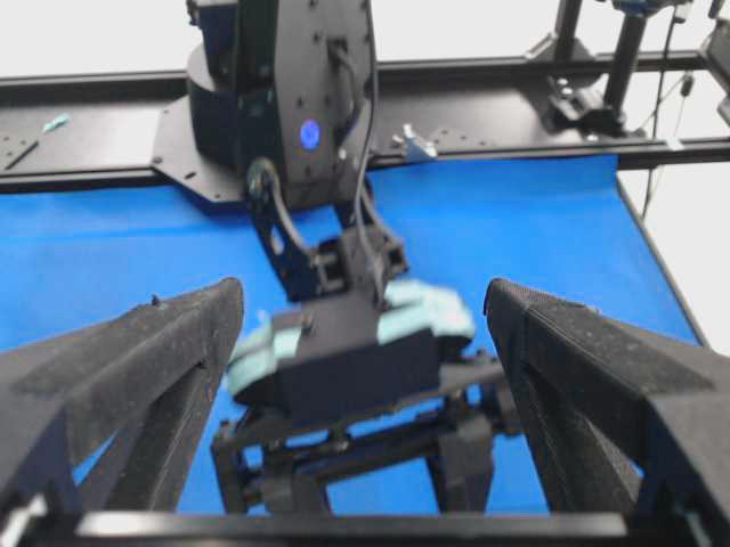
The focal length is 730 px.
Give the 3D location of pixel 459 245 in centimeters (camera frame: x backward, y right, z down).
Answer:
(-59.6, 8.8, -1.9)

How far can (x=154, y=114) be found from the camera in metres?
0.73

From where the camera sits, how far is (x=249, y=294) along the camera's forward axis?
555 mm

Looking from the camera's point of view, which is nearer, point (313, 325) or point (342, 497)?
point (313, 325)

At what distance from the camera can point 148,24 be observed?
2.872 feet

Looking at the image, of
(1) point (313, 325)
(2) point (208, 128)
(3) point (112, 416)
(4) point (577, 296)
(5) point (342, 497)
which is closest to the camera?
(3) point (112, 416)

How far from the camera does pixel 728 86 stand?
737mm

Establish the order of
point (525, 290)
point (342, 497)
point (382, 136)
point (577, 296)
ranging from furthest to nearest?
point (382, 136), point (577, 296), point (342, 497), point (525, 290)

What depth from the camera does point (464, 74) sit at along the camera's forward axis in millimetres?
779

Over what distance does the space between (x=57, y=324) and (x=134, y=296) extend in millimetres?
58

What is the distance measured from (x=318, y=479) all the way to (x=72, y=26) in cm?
75.8

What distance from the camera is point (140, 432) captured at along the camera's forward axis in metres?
0.13

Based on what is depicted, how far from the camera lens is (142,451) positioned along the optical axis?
0.13 meters

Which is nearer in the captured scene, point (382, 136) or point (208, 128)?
point (208, 128)

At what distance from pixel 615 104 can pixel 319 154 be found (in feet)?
1.63

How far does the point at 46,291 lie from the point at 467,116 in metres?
0.43

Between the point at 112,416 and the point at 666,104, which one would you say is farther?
the point at 666,104

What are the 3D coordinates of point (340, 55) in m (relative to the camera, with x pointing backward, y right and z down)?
(-0.324, -0.005, -0.095)

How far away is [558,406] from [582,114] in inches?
25.30

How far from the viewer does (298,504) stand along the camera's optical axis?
29.2cm

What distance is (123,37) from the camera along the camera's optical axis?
85.3cm

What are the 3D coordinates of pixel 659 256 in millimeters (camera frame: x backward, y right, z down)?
(-587, 249, -9)

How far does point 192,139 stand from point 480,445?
444 mm
